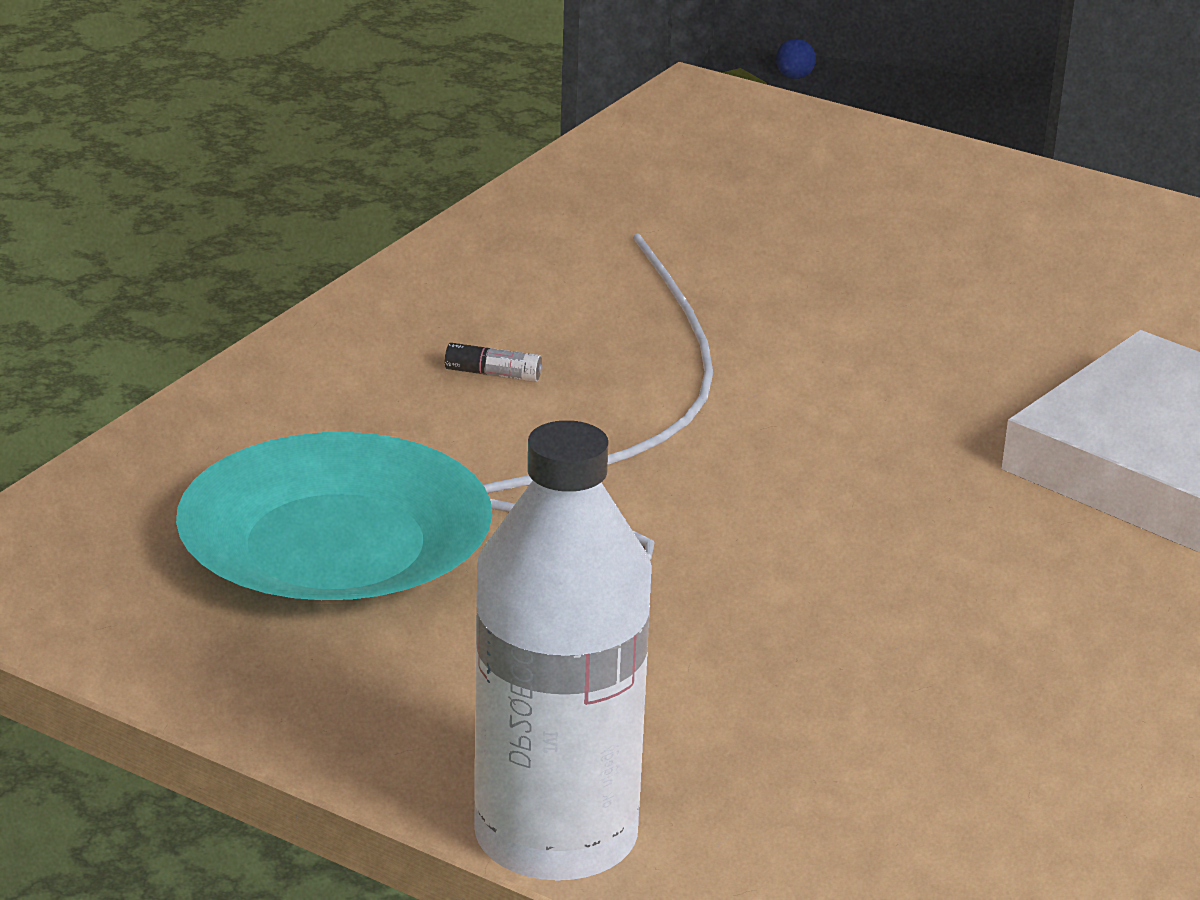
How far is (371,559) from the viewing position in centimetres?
122.5

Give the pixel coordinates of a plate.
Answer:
(334, 516)

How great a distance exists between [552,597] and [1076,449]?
15.92 inches

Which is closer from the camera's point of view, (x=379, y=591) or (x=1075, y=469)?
(x=379, y=591)

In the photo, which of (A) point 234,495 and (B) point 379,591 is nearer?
(B) point 379,591

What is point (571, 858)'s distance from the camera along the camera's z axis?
3.391 ft

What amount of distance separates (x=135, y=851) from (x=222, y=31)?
207.3 cm

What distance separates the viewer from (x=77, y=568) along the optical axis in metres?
1.217

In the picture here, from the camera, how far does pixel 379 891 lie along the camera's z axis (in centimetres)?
246.0

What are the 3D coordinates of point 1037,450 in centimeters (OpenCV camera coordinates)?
(21.8, 0.0, 130.1)

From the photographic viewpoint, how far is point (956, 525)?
4.182 ft

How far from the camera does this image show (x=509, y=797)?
1.024m

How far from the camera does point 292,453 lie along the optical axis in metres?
1.281

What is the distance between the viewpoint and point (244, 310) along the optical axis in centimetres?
344.4

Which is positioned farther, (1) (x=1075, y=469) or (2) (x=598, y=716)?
(1) (x=1075, y=469)

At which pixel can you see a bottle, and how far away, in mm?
(561,668), 985 mm

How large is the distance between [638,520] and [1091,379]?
0.835 ft

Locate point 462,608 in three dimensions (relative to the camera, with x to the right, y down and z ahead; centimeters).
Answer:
(-6.3, 7.3, 120.0)

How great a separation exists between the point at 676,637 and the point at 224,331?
228.1 cm
